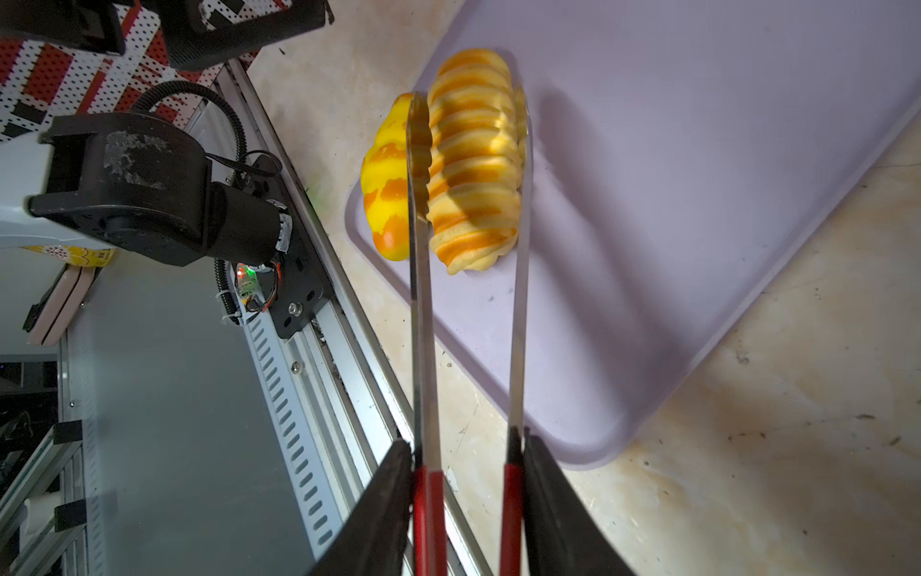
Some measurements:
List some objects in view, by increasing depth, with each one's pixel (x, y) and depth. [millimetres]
light purple tray: [686, 150]; 181 mm
yellow toy food: [383, 179]; 231 mm

